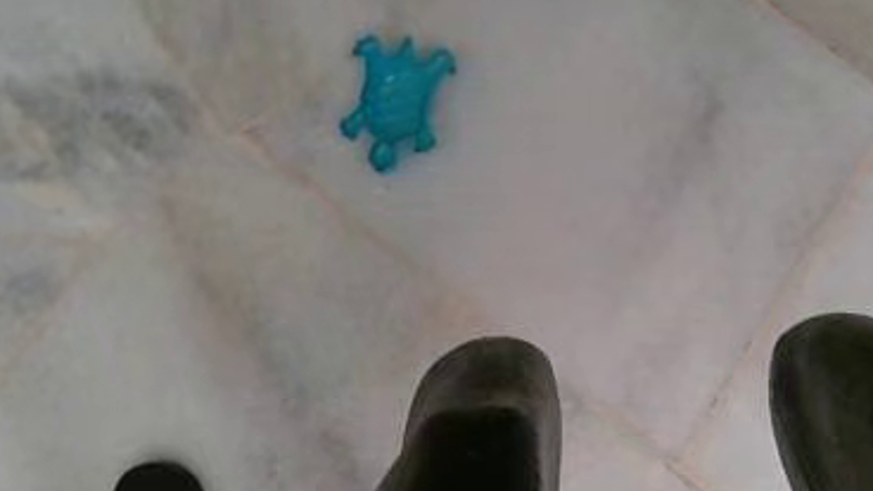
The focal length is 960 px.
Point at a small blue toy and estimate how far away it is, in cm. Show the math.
Pixel: (399, 96)
Edge pixels: (373, 168), (410, 38)
Size in the image = √((410 - 373)² + (168 - 38)²) = 135 px
Real size ≈ 9.2 cm
Depth = focal length · real size / size in the image = 960 · 9.2 / 135 = 65.4 cm
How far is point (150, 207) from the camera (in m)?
0.67
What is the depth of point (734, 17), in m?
0.65
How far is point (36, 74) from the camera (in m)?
0.68
